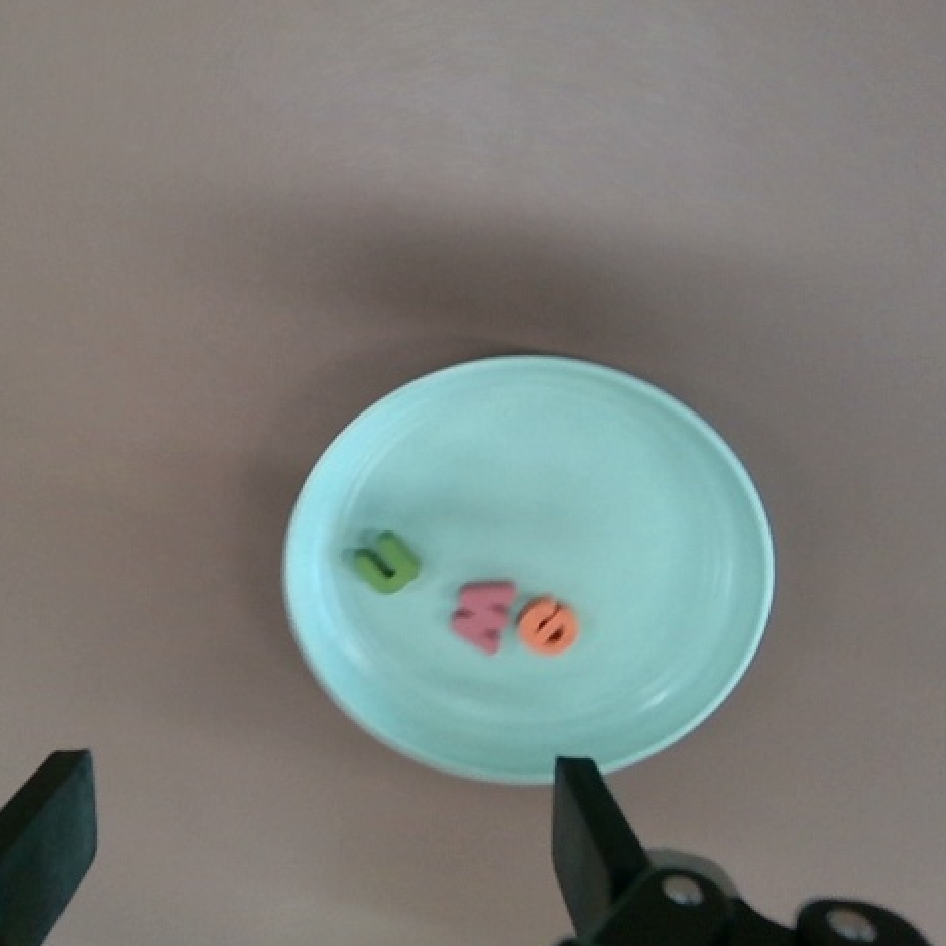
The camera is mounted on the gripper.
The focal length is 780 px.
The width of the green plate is 198 mm.
